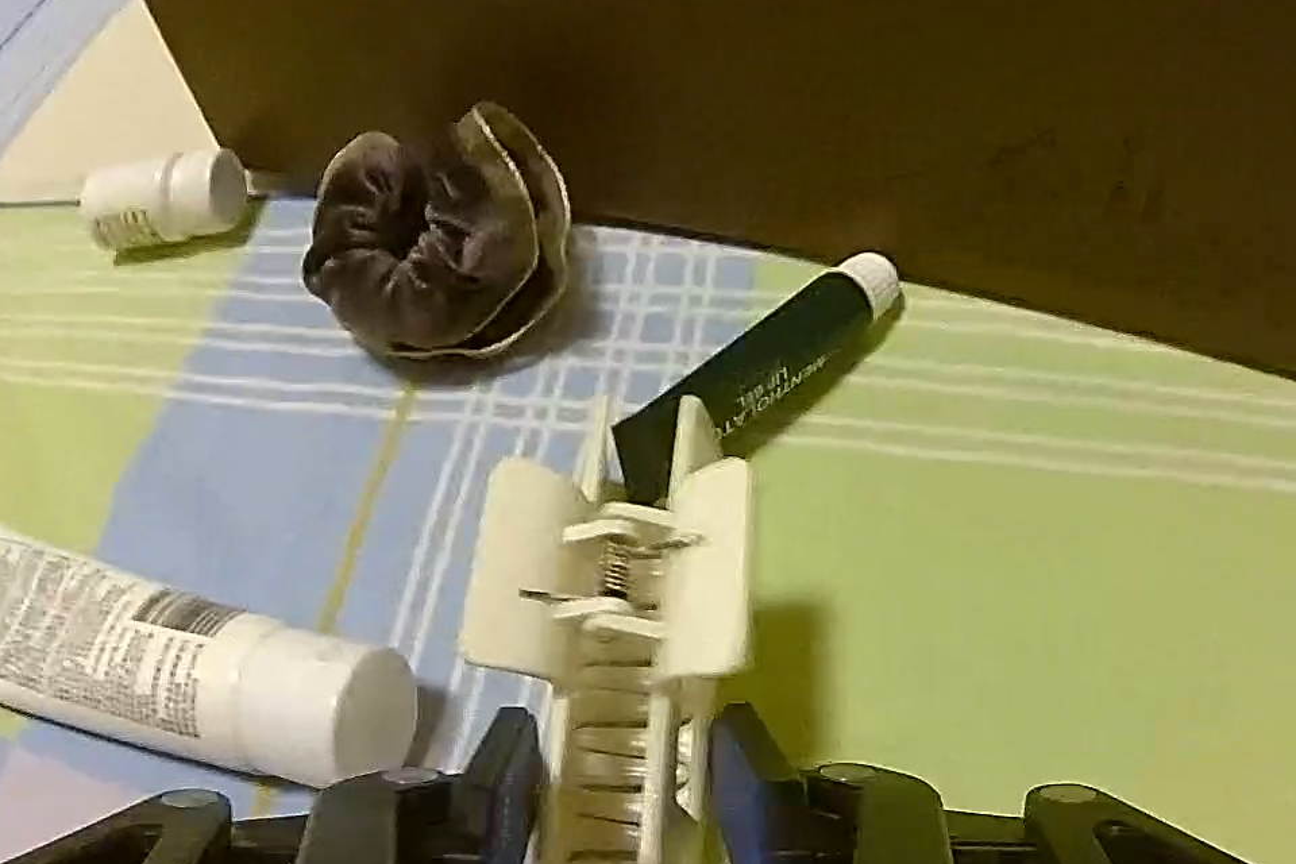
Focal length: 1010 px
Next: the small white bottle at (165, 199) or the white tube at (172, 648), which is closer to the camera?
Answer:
Looks like the white tube.
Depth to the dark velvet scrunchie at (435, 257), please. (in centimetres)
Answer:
20.8 cm.
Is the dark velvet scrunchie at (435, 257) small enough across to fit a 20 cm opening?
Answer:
yes
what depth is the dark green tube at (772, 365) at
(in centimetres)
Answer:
Around 19.8 cm.
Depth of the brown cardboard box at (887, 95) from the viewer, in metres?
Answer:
Around 0.180 m.
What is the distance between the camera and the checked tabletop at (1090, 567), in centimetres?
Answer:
Somewhere near 18.1 cm.
